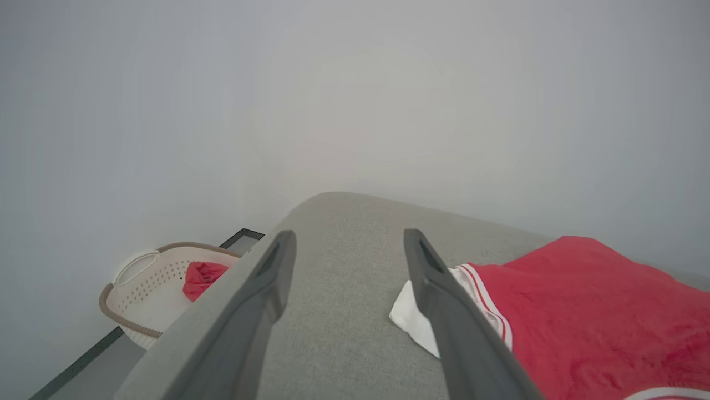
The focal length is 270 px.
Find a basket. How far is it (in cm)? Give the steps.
Position in the image: (144, 301)
Endpoints: (118, 324), (199, 244)
Apparent size = √((199 − 118)² + (324 − 244)²) = 114 px
Physical size ≈ 26.2 cm
Distance from the camera = focal length × physical size ÷ apparent size = 270 × 26.2 ÷ 114 = 62.1 cm
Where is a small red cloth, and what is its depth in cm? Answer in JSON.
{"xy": [203, 273], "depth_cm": 66.6}
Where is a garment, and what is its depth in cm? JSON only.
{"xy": [597, 320], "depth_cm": 27.1}
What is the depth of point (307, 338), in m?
0.28
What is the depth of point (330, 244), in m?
0.42
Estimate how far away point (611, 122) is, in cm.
52.7
